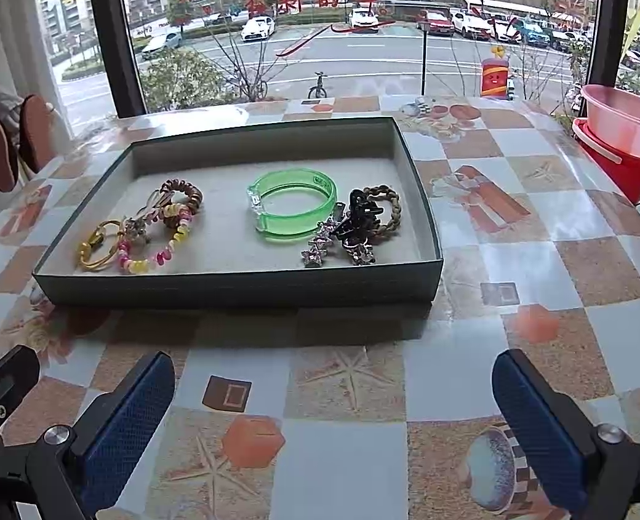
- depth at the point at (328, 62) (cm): 112.2
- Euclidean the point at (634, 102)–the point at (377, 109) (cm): 116.4
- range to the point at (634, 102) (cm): 89.3
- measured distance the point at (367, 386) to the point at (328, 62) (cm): 117.1
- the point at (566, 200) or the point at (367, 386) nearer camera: point at (367, 386)
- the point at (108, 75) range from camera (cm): 106.5
